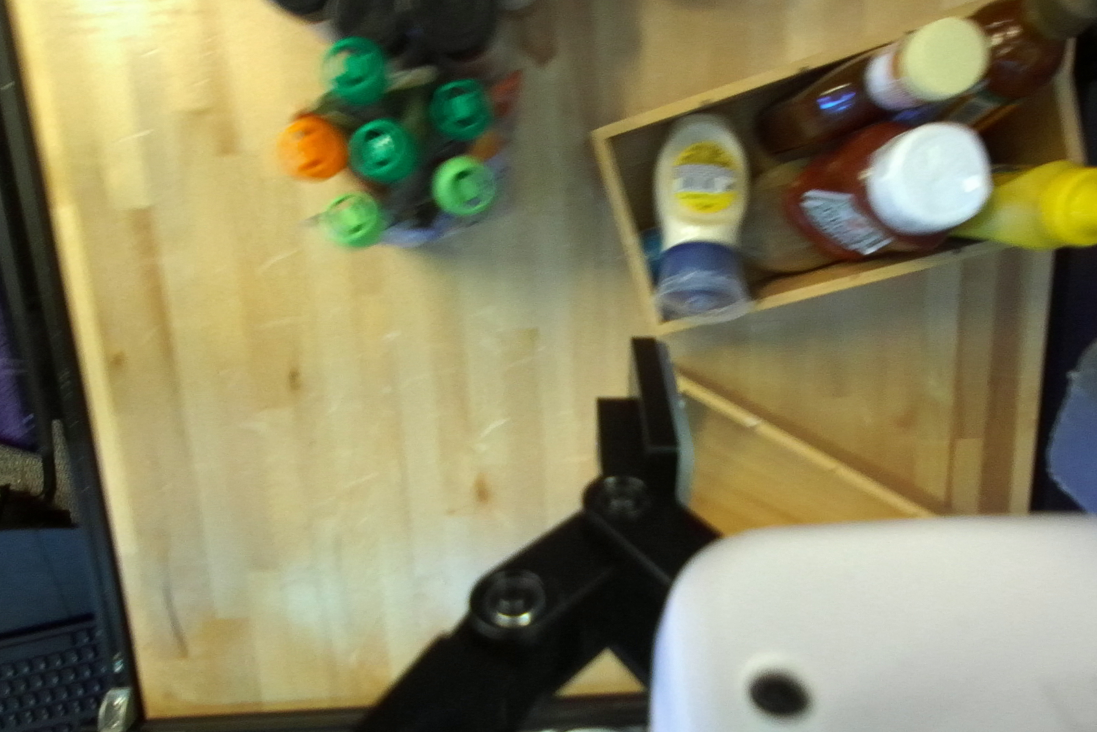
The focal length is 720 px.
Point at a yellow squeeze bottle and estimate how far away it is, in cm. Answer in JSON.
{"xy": [1064, 203], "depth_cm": 37.1}
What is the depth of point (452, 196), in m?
0.40
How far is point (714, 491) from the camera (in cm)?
58.9
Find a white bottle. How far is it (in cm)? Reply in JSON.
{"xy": [703, 159], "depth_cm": 48.5}
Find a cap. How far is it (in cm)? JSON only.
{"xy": [927, 177], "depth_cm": 34.9}
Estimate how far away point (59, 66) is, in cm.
51.4
